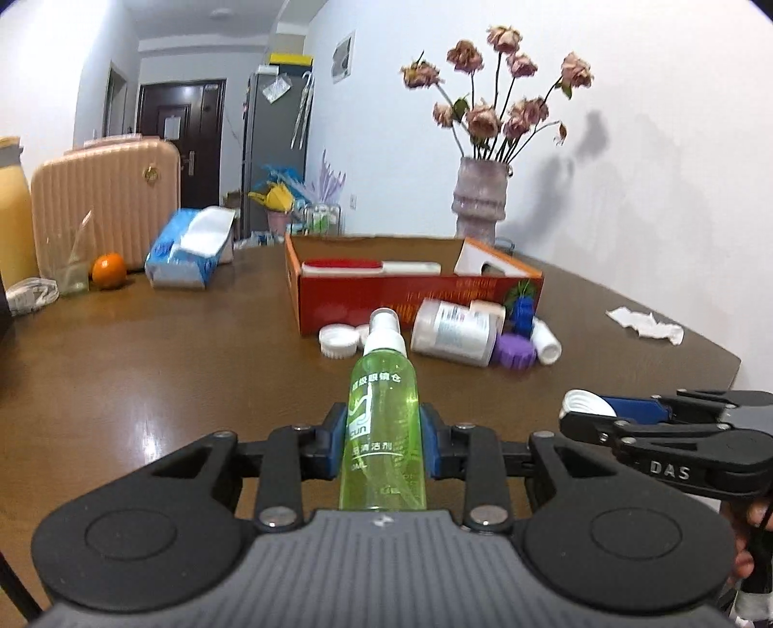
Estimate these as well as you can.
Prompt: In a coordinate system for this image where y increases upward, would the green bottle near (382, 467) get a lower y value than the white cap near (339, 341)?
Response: Yes.

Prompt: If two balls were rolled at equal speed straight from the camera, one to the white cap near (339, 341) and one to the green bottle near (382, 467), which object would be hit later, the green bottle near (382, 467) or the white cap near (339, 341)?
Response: The white cap.

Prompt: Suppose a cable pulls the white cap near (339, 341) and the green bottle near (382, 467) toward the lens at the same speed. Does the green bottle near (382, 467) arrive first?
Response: Yes.

